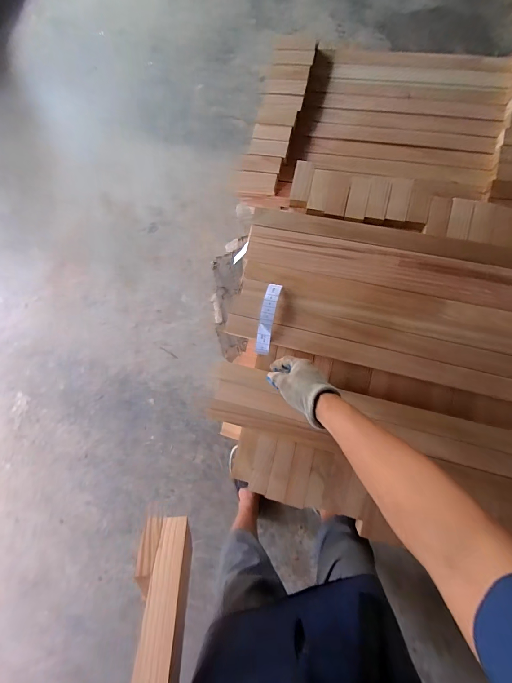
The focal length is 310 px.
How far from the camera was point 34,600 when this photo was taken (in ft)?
3.93

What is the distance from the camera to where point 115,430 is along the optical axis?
123.3cm

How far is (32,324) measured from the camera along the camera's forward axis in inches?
52.75

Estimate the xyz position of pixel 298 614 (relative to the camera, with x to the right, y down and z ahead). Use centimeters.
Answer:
(7.5, 47.7, 53.5)

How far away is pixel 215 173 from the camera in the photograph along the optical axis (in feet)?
4.36

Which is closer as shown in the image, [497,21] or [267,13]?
[497,21]

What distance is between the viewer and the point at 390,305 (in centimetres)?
64.8

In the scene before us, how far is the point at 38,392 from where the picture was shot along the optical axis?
130.6 centimetres

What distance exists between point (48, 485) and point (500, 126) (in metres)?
1.87

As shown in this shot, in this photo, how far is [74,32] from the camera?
55.63 inches

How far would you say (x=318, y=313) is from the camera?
66.5 cm

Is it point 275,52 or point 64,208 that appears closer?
point 275,52

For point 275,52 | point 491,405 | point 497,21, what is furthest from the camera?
point 497,21

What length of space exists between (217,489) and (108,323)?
0.80 metres

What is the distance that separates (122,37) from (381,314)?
1690 millimetres

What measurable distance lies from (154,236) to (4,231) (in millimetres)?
745

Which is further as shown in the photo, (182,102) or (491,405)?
(182,102)

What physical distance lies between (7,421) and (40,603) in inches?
28.35

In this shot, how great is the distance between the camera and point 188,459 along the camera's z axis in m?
1.17

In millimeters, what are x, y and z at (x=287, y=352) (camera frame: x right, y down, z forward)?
(72, 25, 699)

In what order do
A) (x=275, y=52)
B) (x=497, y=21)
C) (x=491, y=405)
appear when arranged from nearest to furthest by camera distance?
(x=491, y=405) → (x=275, y=52) → (x=497, y=21)

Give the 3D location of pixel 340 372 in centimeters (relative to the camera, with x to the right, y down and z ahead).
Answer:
(18.9, 6.9, 69.0)

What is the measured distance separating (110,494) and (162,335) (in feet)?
2.17
